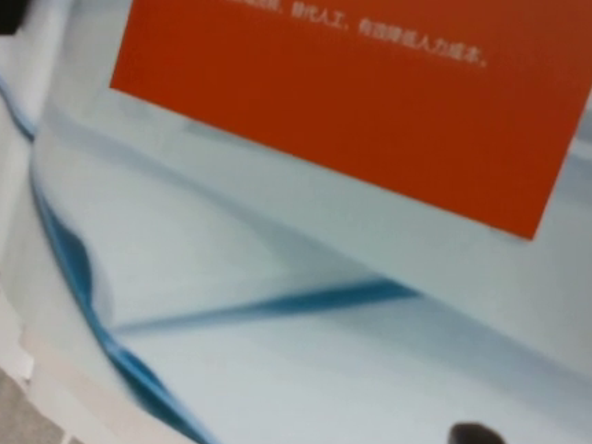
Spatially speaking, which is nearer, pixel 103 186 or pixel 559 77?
pixel 559 77

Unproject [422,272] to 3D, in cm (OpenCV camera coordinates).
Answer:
(2.5, 1.0, 16.7)

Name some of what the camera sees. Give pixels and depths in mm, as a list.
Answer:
- pale blue paper (328,367): 179 mm

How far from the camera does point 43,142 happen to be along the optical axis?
0.24 meters

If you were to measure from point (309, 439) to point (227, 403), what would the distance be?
0.02 metres

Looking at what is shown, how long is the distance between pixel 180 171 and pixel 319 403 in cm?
6.7

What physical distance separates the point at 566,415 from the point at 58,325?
0.459 feet

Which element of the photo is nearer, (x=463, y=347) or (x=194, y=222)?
(x=463, y=347)

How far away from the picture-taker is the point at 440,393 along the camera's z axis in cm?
16.5

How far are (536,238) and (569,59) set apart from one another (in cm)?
3.2

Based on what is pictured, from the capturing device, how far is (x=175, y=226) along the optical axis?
20.7cm

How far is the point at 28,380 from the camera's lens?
250 mm

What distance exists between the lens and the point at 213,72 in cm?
19.9

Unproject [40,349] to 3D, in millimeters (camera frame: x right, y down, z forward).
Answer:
(-72, 36, 236)

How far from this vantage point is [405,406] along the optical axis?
16.9cm

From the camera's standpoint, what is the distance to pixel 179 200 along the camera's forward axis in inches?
8.16

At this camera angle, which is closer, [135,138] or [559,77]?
[559,77]

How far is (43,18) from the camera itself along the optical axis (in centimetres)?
25.0
